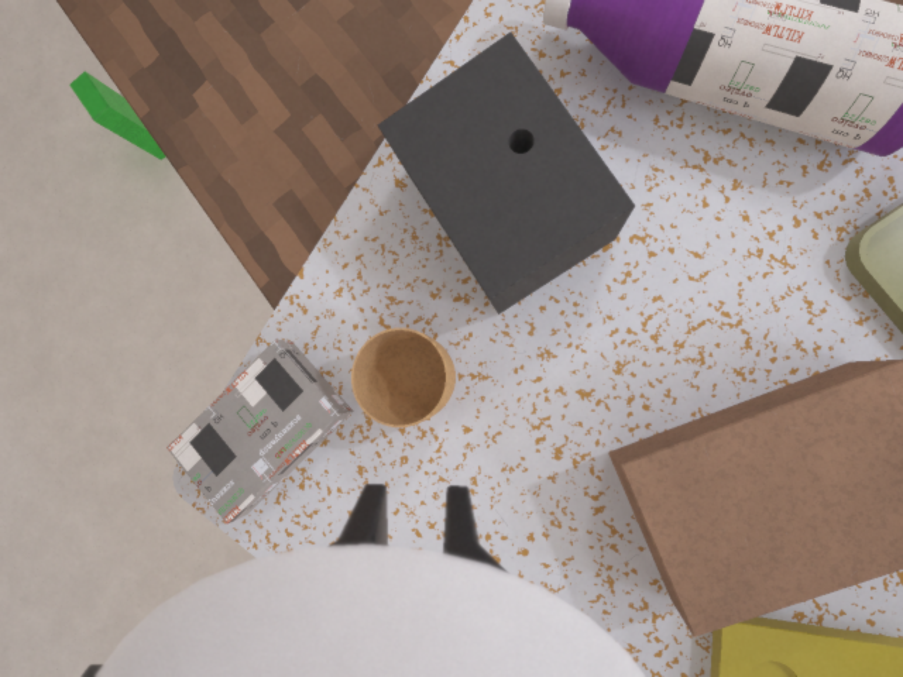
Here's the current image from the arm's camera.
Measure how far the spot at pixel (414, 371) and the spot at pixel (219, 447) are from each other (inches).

4.9 inches

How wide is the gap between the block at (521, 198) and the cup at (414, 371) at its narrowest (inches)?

1.4 inches

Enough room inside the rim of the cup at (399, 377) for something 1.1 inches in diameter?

yes

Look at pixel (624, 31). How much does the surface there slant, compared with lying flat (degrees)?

57 deg

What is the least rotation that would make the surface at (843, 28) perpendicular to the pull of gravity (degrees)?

4 deg

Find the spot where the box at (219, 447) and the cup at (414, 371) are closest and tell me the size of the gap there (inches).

0.7 inches

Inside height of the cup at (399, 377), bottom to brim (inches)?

1.4 inches

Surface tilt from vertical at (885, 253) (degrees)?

90 deg

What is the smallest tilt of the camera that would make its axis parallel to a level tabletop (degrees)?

80 deg

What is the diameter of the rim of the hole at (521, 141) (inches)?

0.5 inches

